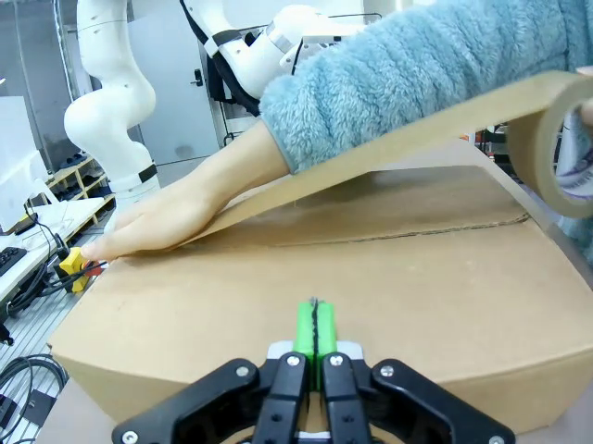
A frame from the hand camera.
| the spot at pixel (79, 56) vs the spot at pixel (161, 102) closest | spot at pixel (79, 56) |
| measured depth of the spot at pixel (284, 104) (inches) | 8.4 |
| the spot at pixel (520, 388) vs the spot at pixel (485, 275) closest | spot at pixel (520, 388) |
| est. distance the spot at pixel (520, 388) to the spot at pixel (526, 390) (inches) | 0.3 |
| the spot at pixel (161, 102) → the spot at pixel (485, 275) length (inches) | 166.3 |
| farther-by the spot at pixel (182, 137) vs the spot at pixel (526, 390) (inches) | 148.0 |
